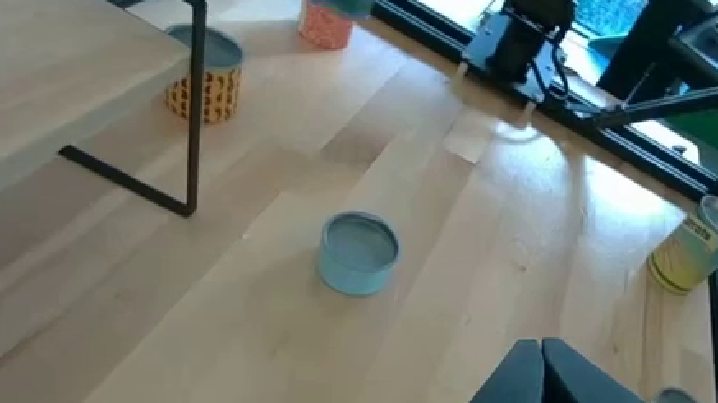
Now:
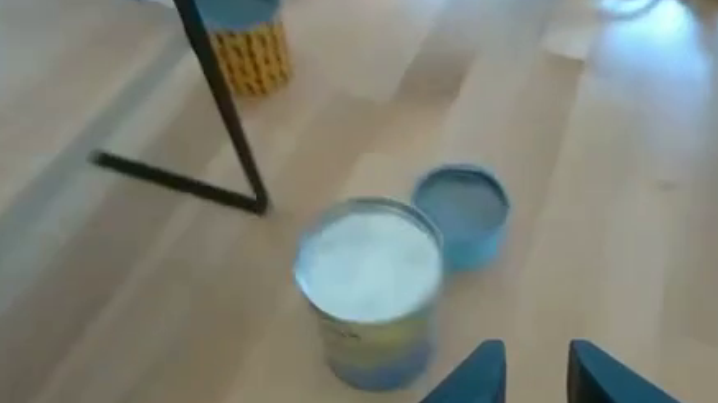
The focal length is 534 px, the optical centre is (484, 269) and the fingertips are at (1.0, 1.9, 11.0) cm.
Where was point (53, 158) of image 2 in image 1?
[55, 129]
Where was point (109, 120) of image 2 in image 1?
[113, 110]
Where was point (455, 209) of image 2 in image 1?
[355, 246]
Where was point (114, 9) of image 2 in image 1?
[135, 26]
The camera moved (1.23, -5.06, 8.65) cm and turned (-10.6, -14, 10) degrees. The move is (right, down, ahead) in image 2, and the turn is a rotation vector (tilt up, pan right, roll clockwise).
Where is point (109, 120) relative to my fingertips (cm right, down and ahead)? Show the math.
Match in image 1: (113, 110)
Lens distortion: small
With the camera's turn undone = (113, 110) rotated by (10.6, 14, -10) degrees = (239, 78)
Shift in x = 239 - 109 = 130 px
Pixels from centre = 239 - 484 = -245 px
Depth = (focal length * move right - pixels from centre * move ahead) / shift = (534 * 1.23 - (-245) * 8.65) / 130 = (656.82 - (-2119.25)) / 130 = 2776.07 / 130 = 21.4 cm
Right of the camera ~ -15.2 cm
Down from the camera ~ -6.0 cm
Offset = (right, down, depth) - fingertips = (-15.2, -6.0, 21.4) - (1.0, 1.9, 11.0) = (-16.2, -7.9, 10.4) cm
Is that point where the fingertips would close? no
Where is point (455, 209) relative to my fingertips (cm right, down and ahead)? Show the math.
Match in image 1: (355, 246)
Lens distortion: small
With the camera's turn undone = (355, 246) rotated by (10.6, 14, -10) degrees = (476, 159)
Shift in y = 159 - 209 = -50 px
Pixels from centre = 159 - 269 = -110 px
Depth = (focal length * move down - pixels from centre * move ahead) / shift = (534 * (-5.06) - (-110) * 8.65) / (-50) = (-2702.04 - (-951.5)) / (-50) = -1750.54 / (-50) = 35.0 cm
Right of the camera = (x - centre x) * depth / focal length = (455 - 484) * 35.0 / 534 = -1.9 cm
Down from the camera = (y - centre y) * depth / focal length = (209 - 269) * 35.0 / 534 = -3.9 cm
Offset = (right, down, depth) - fingertips = (-1.9, -3.9, 35.0) - (1.0, 1.9, 11.0) = (-2.9, -5.8, 24.0) cm
Is that point where the fingertips would close? no
